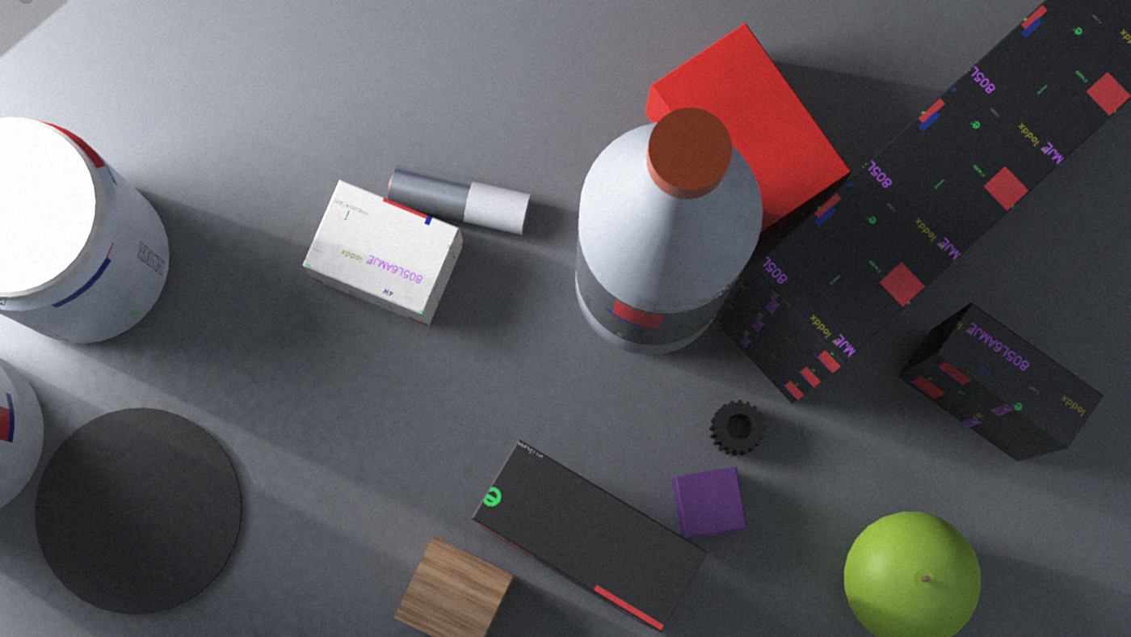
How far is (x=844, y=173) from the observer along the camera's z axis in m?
0.936

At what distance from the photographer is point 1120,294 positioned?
3.235ft

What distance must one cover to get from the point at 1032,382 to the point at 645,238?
0.738 feet

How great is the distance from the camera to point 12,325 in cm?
98.1

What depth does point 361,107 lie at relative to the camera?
0.998 m

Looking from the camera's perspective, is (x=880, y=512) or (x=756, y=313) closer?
(x=756, y=313)

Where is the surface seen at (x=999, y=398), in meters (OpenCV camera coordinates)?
(0.198, 0.037, 0.880)

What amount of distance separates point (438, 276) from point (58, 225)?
188 millimetres

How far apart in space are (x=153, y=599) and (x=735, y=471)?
0.968 ft

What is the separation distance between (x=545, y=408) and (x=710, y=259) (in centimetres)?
22.3

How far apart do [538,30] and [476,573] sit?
0.285m

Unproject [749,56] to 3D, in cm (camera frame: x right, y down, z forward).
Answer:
(9.0, -12.8, 94.4)

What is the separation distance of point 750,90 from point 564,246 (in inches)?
4.98

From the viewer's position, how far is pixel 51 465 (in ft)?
3.174

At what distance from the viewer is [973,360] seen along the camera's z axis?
0.882 m

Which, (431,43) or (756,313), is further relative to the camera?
(431,43)

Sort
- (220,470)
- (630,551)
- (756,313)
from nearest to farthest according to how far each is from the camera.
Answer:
(630,551) → (756,313) → (220,470)

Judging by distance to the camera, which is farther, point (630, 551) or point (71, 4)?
point (71, 4)

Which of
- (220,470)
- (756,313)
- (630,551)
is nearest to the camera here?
(630,551)

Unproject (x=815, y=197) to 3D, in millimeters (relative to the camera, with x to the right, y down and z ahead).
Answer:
(122, -59, 938)

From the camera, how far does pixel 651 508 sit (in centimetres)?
97.0

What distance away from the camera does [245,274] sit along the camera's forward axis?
985mm

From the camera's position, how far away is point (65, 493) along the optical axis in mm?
966
